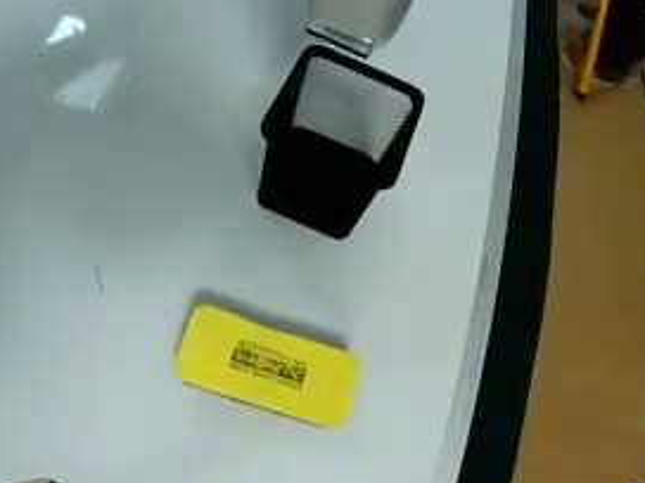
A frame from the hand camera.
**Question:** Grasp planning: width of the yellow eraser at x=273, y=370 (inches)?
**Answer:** 1.9 inches

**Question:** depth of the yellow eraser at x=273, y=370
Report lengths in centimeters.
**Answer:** 29.5 centimeters

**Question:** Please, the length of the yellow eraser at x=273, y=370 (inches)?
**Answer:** 4.3 inches

